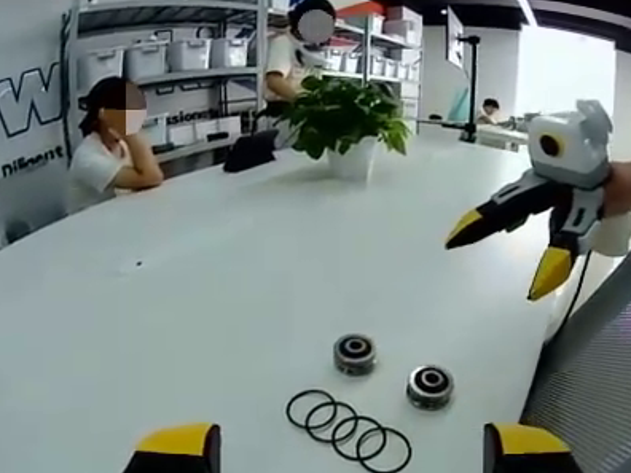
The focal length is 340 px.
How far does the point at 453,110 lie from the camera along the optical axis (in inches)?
77.08

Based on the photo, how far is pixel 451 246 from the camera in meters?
0.315

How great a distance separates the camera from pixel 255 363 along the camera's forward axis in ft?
1.057

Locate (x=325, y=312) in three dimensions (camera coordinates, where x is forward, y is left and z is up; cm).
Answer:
(39.7, -1.1, -9.1)

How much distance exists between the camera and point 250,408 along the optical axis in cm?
27.1

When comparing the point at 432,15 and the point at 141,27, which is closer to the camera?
the point at 141,27

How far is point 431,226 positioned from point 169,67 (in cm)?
218.5

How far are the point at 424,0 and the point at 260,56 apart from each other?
351.8 centimetres

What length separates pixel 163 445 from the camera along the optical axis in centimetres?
7.8

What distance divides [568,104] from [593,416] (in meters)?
5.500

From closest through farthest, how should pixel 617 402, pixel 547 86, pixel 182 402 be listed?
pixel 617 402
pixel 182 402
pixel 547 86

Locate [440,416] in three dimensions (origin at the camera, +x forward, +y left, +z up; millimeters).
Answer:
(246, -105, -155)

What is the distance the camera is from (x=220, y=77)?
2.482 metres

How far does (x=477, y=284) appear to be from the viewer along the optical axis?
1.426 feet

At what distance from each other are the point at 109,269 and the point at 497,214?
2.003ft

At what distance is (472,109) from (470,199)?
4.904 ft

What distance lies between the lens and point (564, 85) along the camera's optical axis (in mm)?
3721

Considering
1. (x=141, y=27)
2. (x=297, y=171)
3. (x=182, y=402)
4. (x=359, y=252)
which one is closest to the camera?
(x=182, y=402)

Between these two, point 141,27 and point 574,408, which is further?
point 141,27

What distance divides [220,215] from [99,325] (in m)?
0.396

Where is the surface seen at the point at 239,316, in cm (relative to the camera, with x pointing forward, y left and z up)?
(39.8, 9.4, -9.5)

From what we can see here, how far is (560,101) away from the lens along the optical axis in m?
3.851
